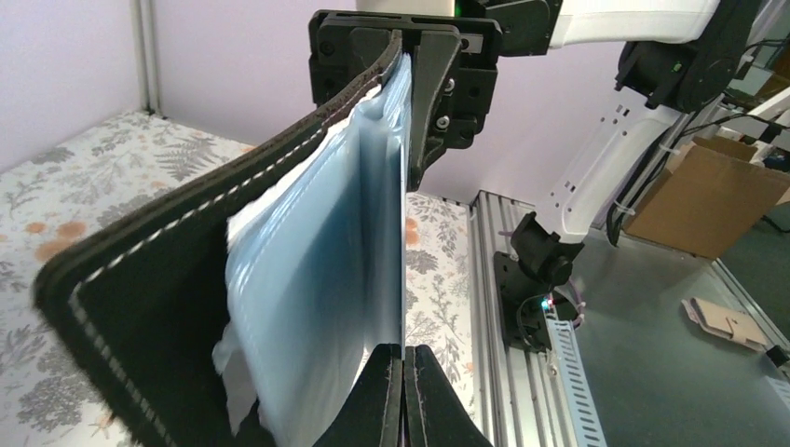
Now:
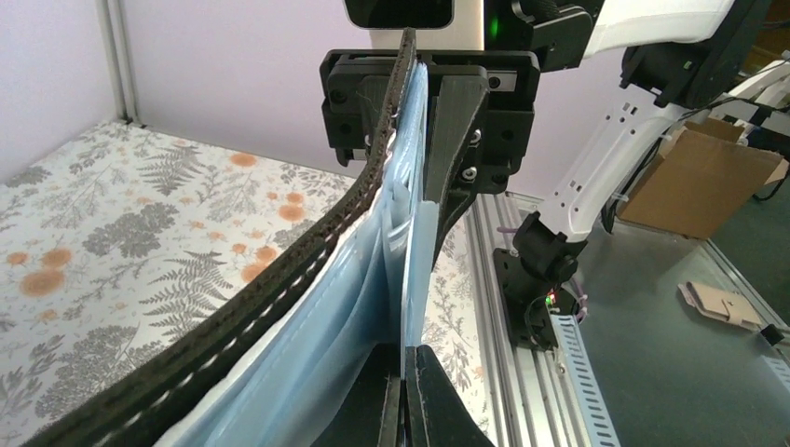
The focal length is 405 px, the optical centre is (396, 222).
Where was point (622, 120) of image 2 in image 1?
[615, 122]
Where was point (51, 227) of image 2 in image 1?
[69, 202]
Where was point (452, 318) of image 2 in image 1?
[447, 314]
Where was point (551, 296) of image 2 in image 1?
[549, 301]
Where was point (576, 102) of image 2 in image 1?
[583, 113]
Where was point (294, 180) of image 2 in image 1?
hidden
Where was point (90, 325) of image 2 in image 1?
hidden
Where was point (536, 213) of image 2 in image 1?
[532, 213]
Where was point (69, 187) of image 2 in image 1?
[89, 168]
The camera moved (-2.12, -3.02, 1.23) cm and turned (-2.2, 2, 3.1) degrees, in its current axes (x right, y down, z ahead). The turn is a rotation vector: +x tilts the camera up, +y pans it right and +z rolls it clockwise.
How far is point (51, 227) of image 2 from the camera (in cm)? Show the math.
Match in image 1: (69, 202)
Lens distortion: small
Corrected for the turn = (69, 202) rotated by (2.2, -2, -3.1) degrees = (43, 204)
Parallax in y = 204 − 227 = -23 px
Pixels from centre = 204 − 222 = -18 px
Depth = (focal length × move down − pixels from centre × move ahead) / parallax = (405 × (-3.02) − (-18) × 1.23) / (-23) = (-1223.1 − (-22.14)) / (-23) = -1200.96 / (-23) = 52.2 cm
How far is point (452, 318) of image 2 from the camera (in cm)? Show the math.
Match in image 1: (447, 314)
Lens distortion: small
Corrected for the turn = (447, 314) rotated by (2.2, -2, -3.1) degrees = (437, 295)
Parallax in y = 295 − 318 = -23 px
Pixels from centre = 295 − 222 = 73 px
Depth = (focal length × move down − pixels from centre × move ahead) / parallax = (405 × (-3.02) − 73 × 1.23) / (-23) = (-1223.1 − 89.79) / (-23) = -1312.89 / (-23) = 57.1 cm
